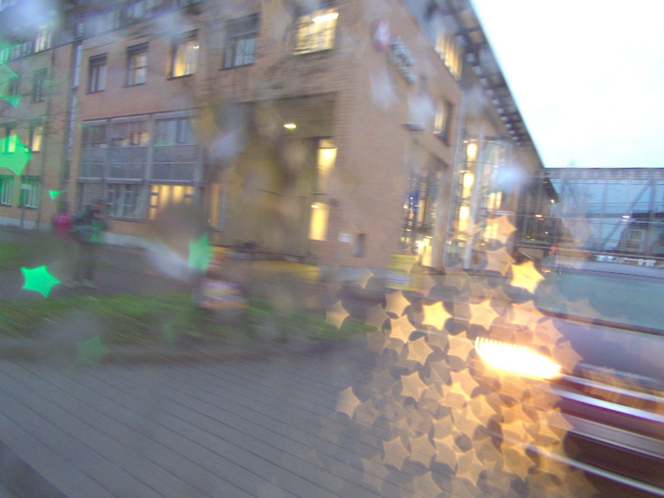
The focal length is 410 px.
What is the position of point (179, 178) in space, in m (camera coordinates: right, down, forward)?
(-7.08, -3.16, 19.45)

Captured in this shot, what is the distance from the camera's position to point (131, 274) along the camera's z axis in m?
11.2

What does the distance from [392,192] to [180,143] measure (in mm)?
10165

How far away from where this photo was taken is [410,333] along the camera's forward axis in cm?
702

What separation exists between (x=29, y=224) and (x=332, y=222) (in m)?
23.5

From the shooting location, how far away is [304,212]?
2141cm

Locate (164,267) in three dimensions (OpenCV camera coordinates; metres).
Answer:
(-5.60, 0.60, 13.95)

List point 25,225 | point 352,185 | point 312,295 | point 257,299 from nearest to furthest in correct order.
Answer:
point 257,299 < point 312,295 < point 352,185 < point 25,225

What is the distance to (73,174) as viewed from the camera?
24.6 m

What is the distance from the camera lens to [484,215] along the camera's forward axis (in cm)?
4072

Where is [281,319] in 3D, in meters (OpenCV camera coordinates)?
(-0.85, 1.16, 7.00)

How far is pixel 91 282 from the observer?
8793 millimetres

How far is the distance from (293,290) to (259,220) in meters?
10.0

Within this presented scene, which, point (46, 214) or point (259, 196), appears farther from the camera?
point (46, 214)

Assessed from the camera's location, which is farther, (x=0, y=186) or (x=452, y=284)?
(x=0, y=186)

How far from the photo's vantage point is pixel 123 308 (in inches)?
259

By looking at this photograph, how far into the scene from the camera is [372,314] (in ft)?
28.2

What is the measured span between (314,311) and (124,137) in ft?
60.3

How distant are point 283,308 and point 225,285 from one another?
246 cm

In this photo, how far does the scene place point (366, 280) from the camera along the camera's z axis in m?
16.3

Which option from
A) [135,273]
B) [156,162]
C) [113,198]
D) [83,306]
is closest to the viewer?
[83,306]

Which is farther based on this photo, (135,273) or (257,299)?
(135,273)

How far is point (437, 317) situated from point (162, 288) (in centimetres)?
630
